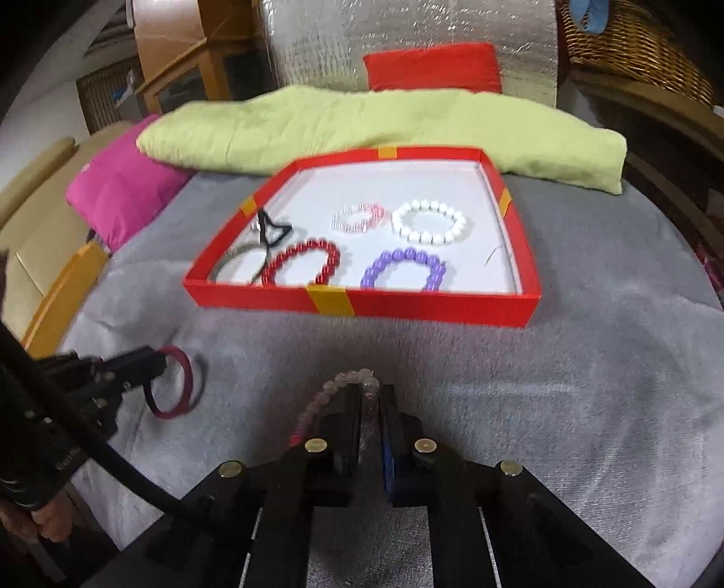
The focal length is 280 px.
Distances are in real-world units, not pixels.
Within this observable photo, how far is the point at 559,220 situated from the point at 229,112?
578 millimetres

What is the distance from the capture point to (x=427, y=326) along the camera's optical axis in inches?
6.70

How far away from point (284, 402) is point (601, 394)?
193 mm

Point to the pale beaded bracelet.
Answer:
[336,386]

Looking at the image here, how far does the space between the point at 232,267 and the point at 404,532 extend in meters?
0.25

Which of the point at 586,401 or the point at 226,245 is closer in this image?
the point at 586,401

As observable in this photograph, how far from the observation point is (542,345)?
149mm

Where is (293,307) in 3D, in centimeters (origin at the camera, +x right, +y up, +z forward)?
(-5.1, 0.8, 18.9)

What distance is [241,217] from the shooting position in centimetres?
26.8

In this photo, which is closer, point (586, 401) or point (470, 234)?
point (586, 401)

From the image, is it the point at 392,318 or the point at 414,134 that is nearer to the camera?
the point at 392,318

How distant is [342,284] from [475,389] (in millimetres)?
116

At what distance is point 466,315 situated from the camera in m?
0.16

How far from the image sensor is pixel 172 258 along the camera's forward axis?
28.9 centimetres

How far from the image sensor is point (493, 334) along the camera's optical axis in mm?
160

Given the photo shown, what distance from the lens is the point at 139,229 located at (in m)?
0.39

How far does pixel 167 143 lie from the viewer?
34.6 centimetres

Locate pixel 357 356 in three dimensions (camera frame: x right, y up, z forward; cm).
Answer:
(-0.5, -2.2, 16.3)
